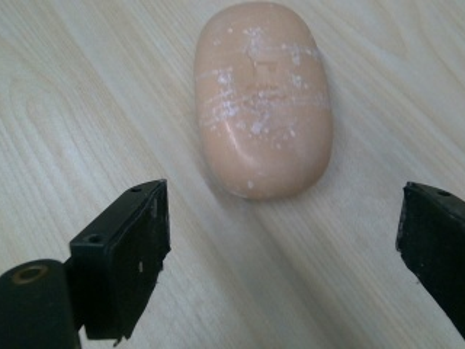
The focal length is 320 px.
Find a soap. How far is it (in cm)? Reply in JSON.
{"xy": [262, 98], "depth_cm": 12.8}
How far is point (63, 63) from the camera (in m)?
0.16
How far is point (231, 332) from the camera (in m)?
0.14
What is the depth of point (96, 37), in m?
0.16
